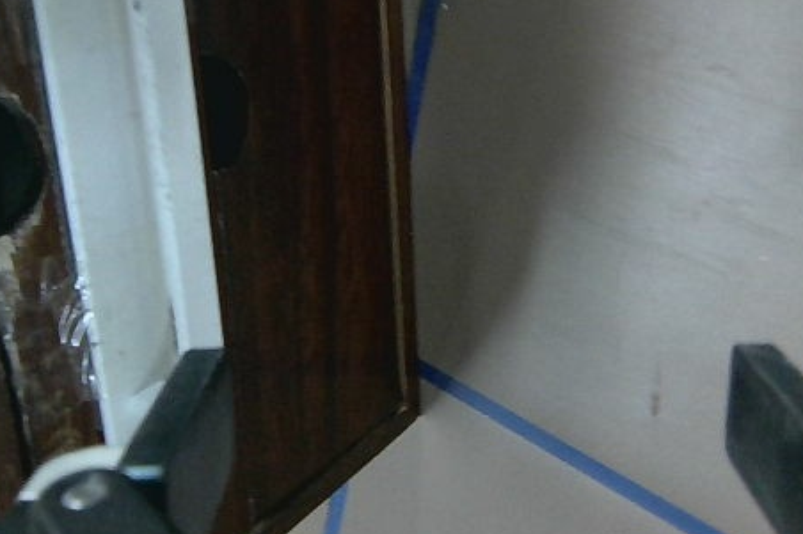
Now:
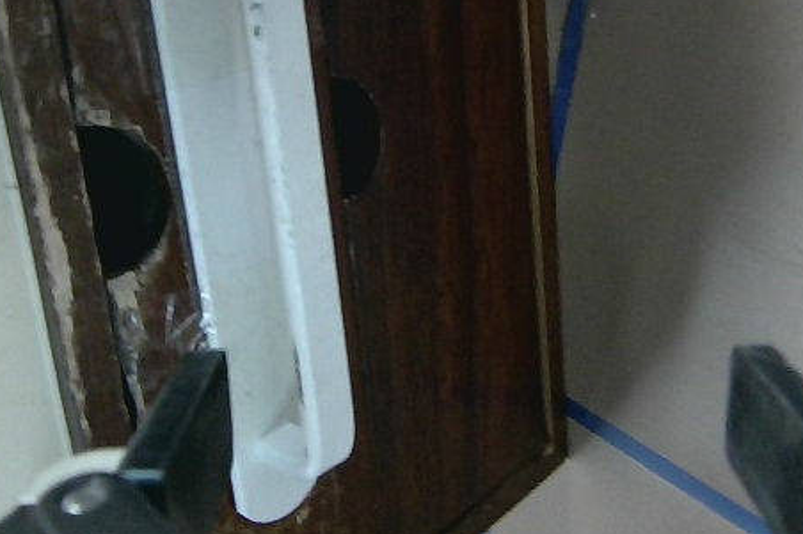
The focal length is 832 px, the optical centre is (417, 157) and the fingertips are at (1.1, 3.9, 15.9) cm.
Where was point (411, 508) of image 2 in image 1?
[275, 460]
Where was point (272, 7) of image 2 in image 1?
out of view
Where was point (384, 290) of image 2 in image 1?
[251, 257]
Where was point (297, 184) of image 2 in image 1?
[174, 151]
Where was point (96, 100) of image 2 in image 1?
out of view
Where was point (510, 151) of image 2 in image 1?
[369, 130]
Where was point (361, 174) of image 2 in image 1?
[230, 147]
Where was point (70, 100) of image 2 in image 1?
out of view
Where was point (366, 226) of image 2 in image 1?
[235, 197]
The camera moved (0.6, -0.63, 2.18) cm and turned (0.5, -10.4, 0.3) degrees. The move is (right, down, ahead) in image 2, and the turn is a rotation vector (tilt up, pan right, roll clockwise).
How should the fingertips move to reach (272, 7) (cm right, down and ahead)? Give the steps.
Same point in image 1: out of view, so can't triangulate
Depth ≈ 19.3 cm
Right of the camera = (x − centre x) × depth ÷ focal length = (272 − 417) × 19.3 ÷ 832 = -3.4 cm
Down from the camera = (y − centre y) × depth ÷ focal length = (7 − 157) × 19.3 ÷ 832 = -3.5 cm
Offset = (right, down, depth) − fingertips = (-3.4, -3.5, 19.3) − (1.1, 3.9, 15.9) = (-4.5, -7.4, 3.4) cm
Would the fingertips close on that exact spot? no
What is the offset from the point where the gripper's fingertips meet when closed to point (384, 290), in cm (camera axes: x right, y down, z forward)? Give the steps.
Same point in image 1: (251, 257)
Lens distortion: small
Without the rotation = (251, 257) rotated by (-0.5, 10.4, -0.3) degrees = (405, 263)
Disparity in y = 263 − 290 = -27 px
Pixels from centre = 263 − 157 = 106 px
Depth = (focal length × move down − pixels from centre × move ahead) ÷ disparity = (832 × (-0.63) − 106 × 2.18) ÷ (-27) = (-524.16 − 231.08) ÷ (-27) = -755.24 ÷ (-27) = 28.0 cm
Right of the camera = (x − centre x) × depth ÷ focal length = (384 − 417) × 28.0 ÷ 832 = -1.1 cm
Down from the camera = (y − centre y) × depth ÷ focal length = (290 − 157) × 28.0 ÷ 832 = 4.5 cm
Offset = (right, down, depth) − fingertips = (-1.1, 4.5, 28.0) − (1.1, 3.9, 15.9) = (-2.2, 0.6, 12.1) cm
Would the fingertips close on that exact spot? no
